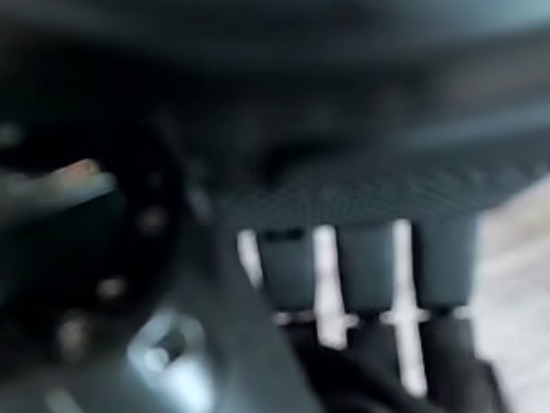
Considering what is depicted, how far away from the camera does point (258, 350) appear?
0.07 m

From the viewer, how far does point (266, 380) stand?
7.3cm

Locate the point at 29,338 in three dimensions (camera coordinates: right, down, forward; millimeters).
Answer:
(-31, 17, 70)

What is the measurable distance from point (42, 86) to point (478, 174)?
0.06m

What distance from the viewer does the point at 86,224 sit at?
0.07 m

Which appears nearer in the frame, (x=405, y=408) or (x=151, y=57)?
(x=151, y=57)

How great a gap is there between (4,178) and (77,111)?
0.050 feet

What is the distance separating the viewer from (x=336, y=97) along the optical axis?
57 mm

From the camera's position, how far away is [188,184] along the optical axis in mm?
70

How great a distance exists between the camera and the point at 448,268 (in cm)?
13.2

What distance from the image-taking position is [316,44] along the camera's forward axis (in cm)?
5.3

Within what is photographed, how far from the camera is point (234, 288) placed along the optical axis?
2.96 inches

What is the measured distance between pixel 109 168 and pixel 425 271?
94 millimetres

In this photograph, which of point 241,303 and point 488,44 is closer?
point 488,44

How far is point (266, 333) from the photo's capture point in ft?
0.26

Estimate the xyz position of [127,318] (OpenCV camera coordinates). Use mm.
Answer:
(-18, 14, 65)

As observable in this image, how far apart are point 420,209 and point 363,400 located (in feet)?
0.15

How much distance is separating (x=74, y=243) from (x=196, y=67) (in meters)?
0.03

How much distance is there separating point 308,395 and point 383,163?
43mm

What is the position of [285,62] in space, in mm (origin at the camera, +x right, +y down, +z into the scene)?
(1, -15, 54)
